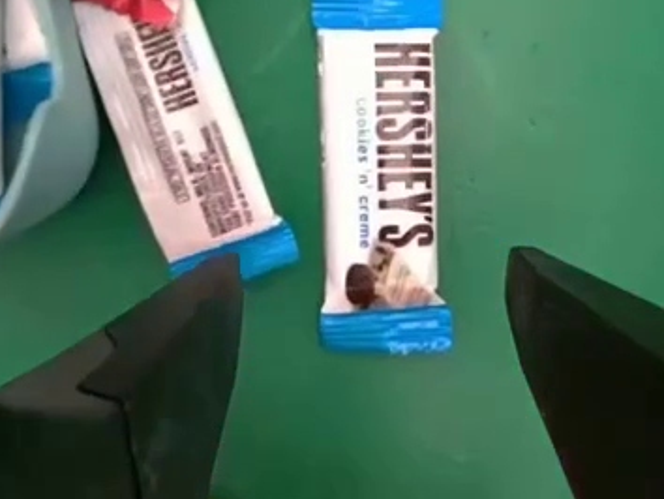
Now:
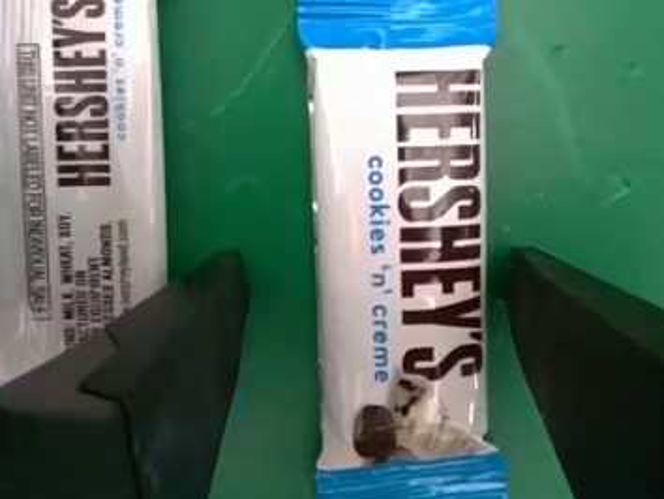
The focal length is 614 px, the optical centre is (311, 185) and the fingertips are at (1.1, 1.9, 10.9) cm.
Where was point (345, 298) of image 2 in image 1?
[341, 191]
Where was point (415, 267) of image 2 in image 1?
[387, 170]
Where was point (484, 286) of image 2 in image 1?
[435, 185]
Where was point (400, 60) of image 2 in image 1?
[378, 37]
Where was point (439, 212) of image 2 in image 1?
[403, 135]
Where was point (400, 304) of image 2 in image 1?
[377, 195]
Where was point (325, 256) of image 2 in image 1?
[328, 164]
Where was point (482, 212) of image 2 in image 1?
[433, 137]
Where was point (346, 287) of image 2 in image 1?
[341, 184]
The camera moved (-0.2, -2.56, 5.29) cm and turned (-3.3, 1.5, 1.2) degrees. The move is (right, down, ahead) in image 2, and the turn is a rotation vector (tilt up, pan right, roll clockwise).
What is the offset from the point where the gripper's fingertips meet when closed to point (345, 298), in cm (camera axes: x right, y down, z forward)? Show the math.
Same point in image 1: (341, 191)
Lens distortion: small
With the camera's turn undone = (341, 191) rotated by (3.3, -1.5, -1.2) degrees = (325, 155)
Parallax in y = 155 - 298 = -143 px
Pixels from centre = 155 - 185 = -30 px
Depth = (focal length * move down - pixels from centre * move ahead) / parallax = (614 * (-2.56) - (-30) * 5.29) / (-143) = (-1571.84 - (-158.7)) / (-143) = -1413.14 / (-143) = 9.9 cm
Right of the camera = (x - centre x) * depth / focal length = (345 - 311) * 9.9 / 614 = 0.5 cm
Down from the camera = (y - centre y) * depth / focal length = (298 - 185) * 9.9 / 614 = 1.8 cm
From the fingertips = (right, down, depth) - fingertips = (0.5, 1.8, 9.9) - (1.1, 1.9, 10.9) = (-0.6, -0.1, -1.0) cm
Would closing now pinch that exact spot? yes
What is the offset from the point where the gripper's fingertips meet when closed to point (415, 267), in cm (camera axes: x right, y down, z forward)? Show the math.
Same point in image 1: (387, 170)
Lens distortion: small
With the camera's turn undone = (387, 170) rotated by (3.3, -1.5, -1.2) degrees = (370, 133)
Parallax in y = 133 - 267 = -134 px
Pixels from centre = 133 - 185 = -52 px
Depth = (focal length * move down - pixels from centre * move ahead) / parallax = (614 * (-2.56) - (-52) * 5.29) / (-134) = (-1571.84 - (-275.08)) / (-134) = -1296.76 / (-134) = 9.7 cm
Right of the camera = (x - centre x) * depth / focal length = (415 - 311) * 9.7 / 614 = 1.6 cm
Down from the camera = (y - centre y) * depth / focal length = (267 - 185) * 9.7 / 614 = 1.3 cm
From the fingertips = (right, down, depth) - fingertips = (1.6, 1.3, 9.7) - (1.1, 1.9, 10.9) = (0.5, -0.6, -1.2) cm
Would closing now pinch that exact spot? yes
